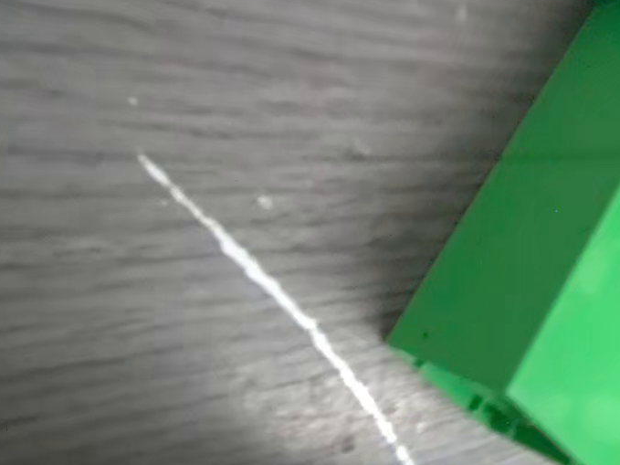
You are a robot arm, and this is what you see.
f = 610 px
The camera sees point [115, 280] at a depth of 8.5 centimetres.
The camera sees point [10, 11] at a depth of 8.1 centimetres.
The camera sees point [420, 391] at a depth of 10.5 centimetres.
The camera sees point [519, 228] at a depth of 9.3 centimetres.
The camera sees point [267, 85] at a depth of 9.2 centimetres.
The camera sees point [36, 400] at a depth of 8.3 centimetres.
